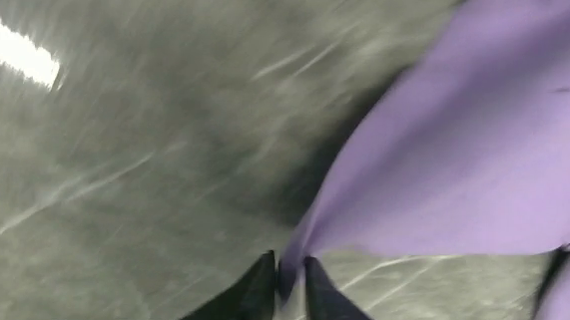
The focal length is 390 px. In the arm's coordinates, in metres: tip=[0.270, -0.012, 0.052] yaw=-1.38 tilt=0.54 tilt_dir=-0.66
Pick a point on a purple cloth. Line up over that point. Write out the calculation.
Purple cloth: pixel (491, 151)
Going straight down, the gripper lands at: (258, 217)
Error right in the image ≈ 0.106 m
Error up in the image ≈ 0.025 m
Image right, in the arm's axes = (cos(yaw), sin(yaw)) = (cos(-1.38), sin(-1.38)) = (0.190, -0.982)
Image up, in the arm's axes = (-sin(yaw), cos(yaw)) = (0.982, 0.190)
Move = error right × image right + error up × image up = 0.106 × (0.190, -0.982) + 0.025 × (0.982, 0.190) = (0.045, -0.099) m
New position = tip + move = (0.270, -0.012) + (0.045, -0.099) = (0.315, -0.111) m
Distance to move = √(0.045² + (-0.099)²) = 0.109 m
Lined up before the move (within 0.02 m)? 0.109 ≥ 0.02, so no
